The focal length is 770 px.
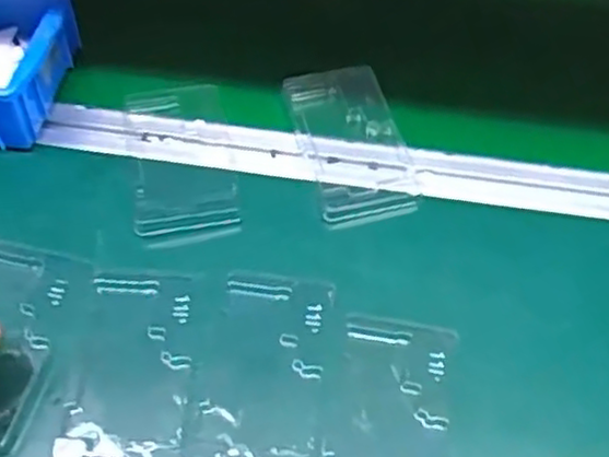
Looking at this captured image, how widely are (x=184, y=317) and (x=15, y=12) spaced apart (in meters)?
0.301

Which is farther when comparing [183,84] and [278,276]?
[183,84]

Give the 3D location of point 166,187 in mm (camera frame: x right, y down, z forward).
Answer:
(-96, -29, 538)

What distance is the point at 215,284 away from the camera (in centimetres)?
49.8

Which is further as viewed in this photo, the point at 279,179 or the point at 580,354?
the point at 279,179

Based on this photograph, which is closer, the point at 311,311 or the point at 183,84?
the point at 311,311

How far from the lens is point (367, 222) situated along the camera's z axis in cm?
52.6

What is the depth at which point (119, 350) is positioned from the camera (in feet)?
1.564

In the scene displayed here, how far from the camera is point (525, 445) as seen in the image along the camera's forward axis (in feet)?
1.470

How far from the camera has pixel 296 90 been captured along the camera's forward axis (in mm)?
582

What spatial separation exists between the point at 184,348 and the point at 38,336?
0.089m

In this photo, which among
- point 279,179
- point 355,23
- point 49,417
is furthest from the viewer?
point 355,23

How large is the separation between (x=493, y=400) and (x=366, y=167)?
19.1 centimetres

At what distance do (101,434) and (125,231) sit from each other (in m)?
0.137

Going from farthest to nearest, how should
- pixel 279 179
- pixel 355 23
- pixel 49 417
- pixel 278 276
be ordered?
pixel 355 23
pixel 279 179
pixel 278 276
pixel 49 417

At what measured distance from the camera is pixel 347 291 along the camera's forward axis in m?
0.496

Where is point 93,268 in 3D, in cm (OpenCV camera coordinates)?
(-13.7, 2.6, 50.5)

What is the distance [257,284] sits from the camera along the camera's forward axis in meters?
0.500

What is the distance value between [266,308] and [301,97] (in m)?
0.179

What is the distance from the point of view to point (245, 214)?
531 millimetres

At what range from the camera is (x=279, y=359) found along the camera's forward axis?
1.545ft

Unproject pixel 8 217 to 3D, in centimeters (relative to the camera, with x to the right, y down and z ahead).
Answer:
(-20.3, -0.8, 53.5)

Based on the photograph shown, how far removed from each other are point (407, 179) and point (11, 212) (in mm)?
277
